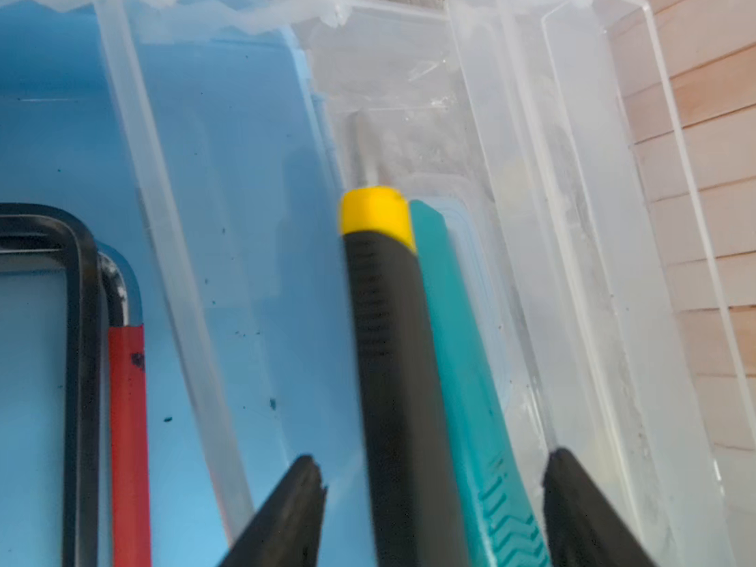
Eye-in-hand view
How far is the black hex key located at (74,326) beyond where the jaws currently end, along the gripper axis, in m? 0.052
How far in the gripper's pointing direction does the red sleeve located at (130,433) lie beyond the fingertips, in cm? 4.3
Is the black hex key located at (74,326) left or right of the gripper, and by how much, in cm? left by 10.9
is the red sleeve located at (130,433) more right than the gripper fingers no
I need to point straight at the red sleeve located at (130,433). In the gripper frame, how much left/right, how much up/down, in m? left by 0.096 / down by 0.037
